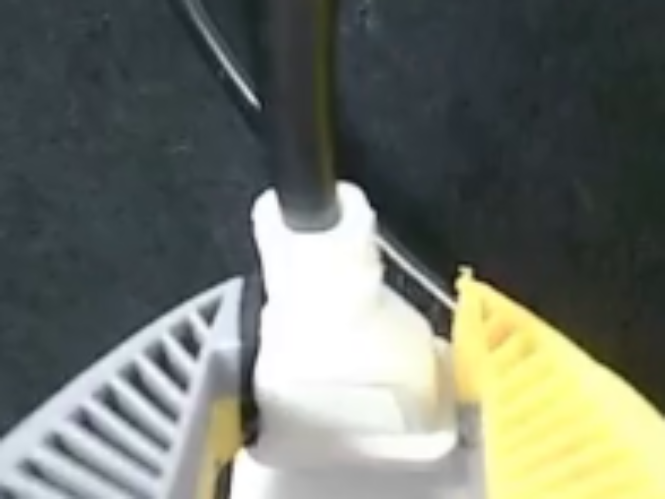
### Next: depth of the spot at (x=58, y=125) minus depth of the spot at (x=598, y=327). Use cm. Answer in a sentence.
The extra depth of the spot at (x=58, y=125) over the spot at (x=598, y=327) is 2.4 centimeters.

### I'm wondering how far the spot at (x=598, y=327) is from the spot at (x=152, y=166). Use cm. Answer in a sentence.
The Euclidean distance from the spot at (x=152, y=166) to the spot at (x=598, y=327) measures 7.2 centimeters.

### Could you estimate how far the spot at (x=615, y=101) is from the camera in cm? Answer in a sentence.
From the look of it, the spot at (x=615, y=101) is 16.7 centimeters from the camera.

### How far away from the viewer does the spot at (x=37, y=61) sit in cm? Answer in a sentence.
Seen from the camera, the spot at (x=37, y=61) lies at a depth of 18.3 centimeters.

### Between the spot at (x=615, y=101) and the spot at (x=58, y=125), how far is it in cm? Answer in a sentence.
Measured point to point, the spot at (x=58, y=125) and the spot at (x=615, y=101) are 8.9 centimeters apart.

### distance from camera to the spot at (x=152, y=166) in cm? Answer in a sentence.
Along the camera's viewing axis, the spot at (x=152, y=166) is 17.2 centimeters out.

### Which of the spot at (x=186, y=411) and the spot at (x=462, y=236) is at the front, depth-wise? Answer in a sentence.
From the camera's viewpoint, the closer of the spot at (x=186, y=411) and the spot at (x=462, y=236) is the spot at (x=186, y=411).

